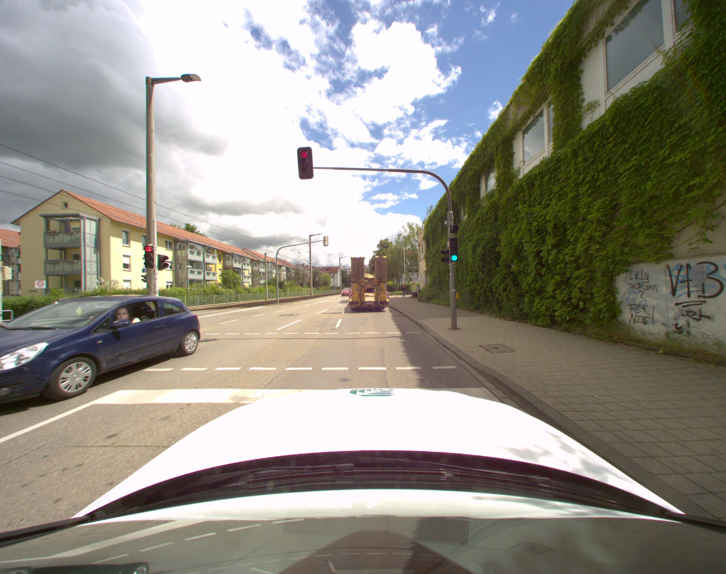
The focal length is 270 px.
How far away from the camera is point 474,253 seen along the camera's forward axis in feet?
43.9

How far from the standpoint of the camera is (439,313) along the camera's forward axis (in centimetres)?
1380

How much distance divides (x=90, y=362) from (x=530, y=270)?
10.7 meters

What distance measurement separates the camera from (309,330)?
10163 mm

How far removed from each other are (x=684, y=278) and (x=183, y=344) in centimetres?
1022

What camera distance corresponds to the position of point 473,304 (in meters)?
13.9

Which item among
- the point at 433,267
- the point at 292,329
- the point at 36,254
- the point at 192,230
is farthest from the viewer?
the point at 192,230

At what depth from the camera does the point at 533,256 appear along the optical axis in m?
8.61

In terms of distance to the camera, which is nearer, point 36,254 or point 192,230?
point 36,254

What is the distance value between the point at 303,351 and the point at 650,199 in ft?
26.5

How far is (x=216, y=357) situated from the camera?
20.8ft

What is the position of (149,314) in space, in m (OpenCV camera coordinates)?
(-4.74, 0.61, 5.89)

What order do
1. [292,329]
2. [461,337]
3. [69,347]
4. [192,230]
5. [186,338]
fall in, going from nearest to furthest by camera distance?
1. [69,347]
2. [186,338]
3. [461,337]
4. [292,329]
5. [192,230]

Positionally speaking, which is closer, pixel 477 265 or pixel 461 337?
pixel 461 337

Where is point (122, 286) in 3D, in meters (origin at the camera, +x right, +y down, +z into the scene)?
(-23.89, 0.14, 26.44)

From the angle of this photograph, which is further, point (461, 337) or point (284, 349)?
point (461, 337)

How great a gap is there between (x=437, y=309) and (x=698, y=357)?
37.4 ft

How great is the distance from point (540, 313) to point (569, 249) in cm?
217

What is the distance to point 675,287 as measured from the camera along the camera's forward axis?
502 cm

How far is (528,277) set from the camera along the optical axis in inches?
347

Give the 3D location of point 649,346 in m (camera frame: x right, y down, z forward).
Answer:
(5.44, 1.17, 5.25)

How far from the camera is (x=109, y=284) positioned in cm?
2502

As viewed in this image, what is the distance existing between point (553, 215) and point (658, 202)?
108 inches
